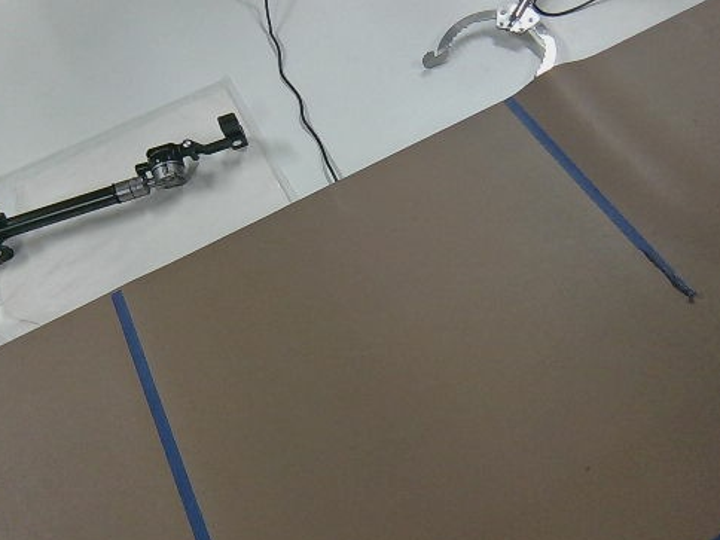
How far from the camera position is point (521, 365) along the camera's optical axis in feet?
1.711

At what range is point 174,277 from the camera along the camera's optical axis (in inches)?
23.94

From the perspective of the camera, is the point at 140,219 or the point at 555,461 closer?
the point at 555,461

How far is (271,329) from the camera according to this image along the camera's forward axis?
568 millimetres

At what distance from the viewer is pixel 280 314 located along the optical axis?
57.4cm

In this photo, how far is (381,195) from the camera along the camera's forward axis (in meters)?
0.622

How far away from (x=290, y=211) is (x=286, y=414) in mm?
190

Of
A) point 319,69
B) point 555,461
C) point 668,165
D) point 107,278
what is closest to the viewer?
point 555,461

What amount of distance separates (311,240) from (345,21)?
416 millimetres

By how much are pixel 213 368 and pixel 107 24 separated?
2.055 feet

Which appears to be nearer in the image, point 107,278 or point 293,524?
point 293,524

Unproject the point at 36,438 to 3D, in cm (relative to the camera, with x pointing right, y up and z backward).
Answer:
(-25.6, -13.3, -54.7)

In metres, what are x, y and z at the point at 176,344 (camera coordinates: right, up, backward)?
(-0.152, -0.062, -0.574)

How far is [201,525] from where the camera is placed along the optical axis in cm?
49.4

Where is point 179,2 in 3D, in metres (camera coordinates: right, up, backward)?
(-0.251, 0.372, -0.965)

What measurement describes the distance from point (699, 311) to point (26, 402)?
0.538 metres

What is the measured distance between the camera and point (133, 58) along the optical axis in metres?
0.919

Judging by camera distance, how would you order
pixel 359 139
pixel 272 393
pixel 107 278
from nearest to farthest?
pixel 272 393, pixel 107 278, pixel 359 139

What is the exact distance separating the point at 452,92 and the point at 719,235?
36.2 centimetres

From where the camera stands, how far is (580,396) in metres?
0.503

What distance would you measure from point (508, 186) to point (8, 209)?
58.0 cm

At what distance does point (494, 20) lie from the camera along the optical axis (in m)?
0.847

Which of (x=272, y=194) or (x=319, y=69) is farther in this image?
(x=319, y=69)
